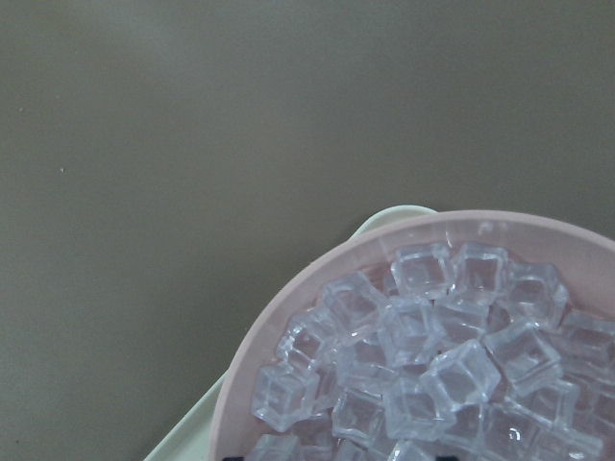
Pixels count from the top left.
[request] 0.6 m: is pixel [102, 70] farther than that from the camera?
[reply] no
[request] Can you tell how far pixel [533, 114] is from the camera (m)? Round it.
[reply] 0.27 m from the camera.
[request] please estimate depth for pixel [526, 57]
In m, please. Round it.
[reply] The depth is 0.27 m.
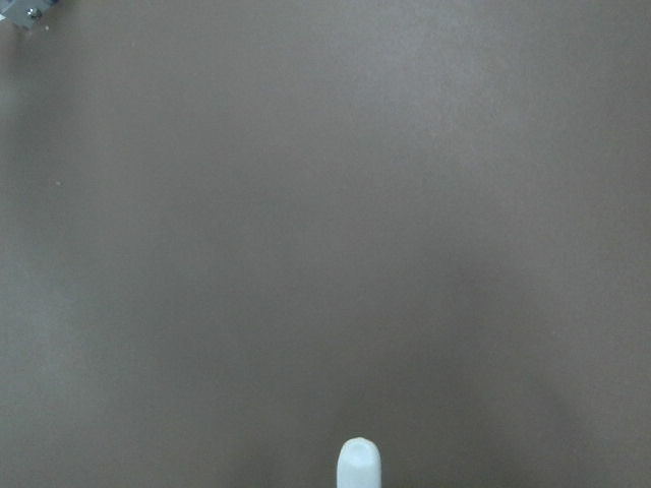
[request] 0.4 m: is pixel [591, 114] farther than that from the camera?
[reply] no
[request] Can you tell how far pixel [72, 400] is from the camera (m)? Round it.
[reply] 0.31 m from the camera.
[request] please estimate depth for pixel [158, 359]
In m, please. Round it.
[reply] The depth is 0.29 m.
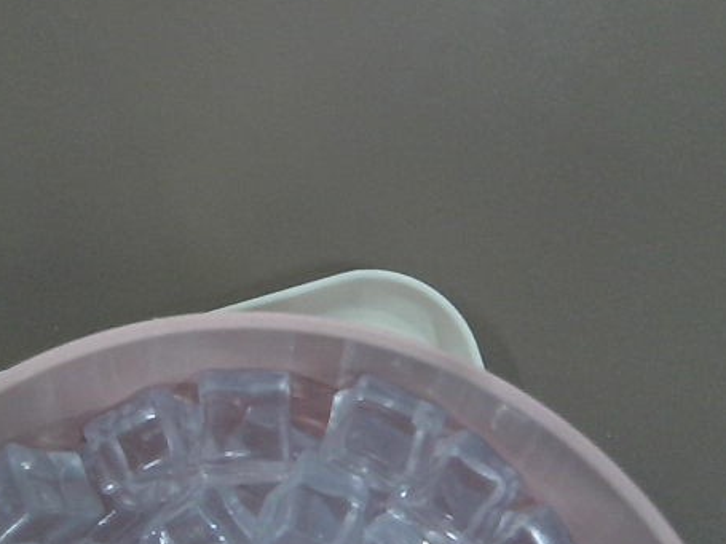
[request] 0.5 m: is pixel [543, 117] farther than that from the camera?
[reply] no
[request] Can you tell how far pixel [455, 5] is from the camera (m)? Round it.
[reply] 0.27 m from the camera.
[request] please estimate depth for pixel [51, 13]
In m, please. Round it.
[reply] The depth is 0.26 m.
